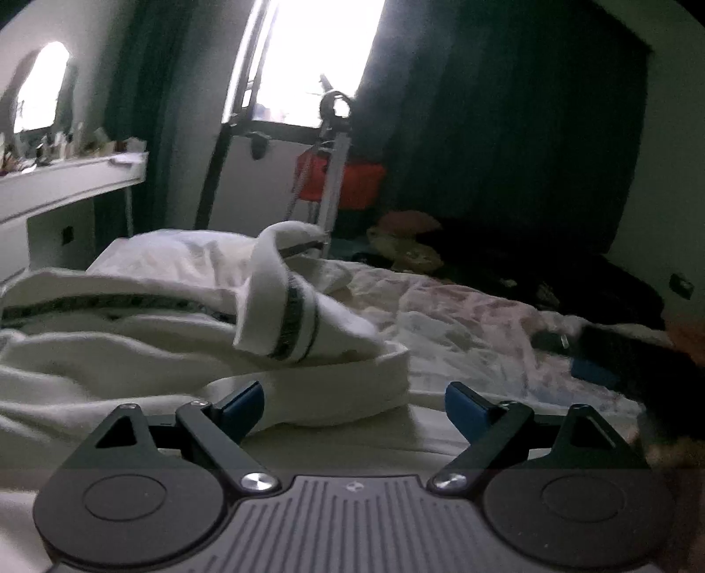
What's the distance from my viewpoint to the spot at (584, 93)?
3.9 feet
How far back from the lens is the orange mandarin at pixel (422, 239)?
orange mandarin not found
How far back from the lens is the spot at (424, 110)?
4.4 feet
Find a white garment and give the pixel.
(146, 348)
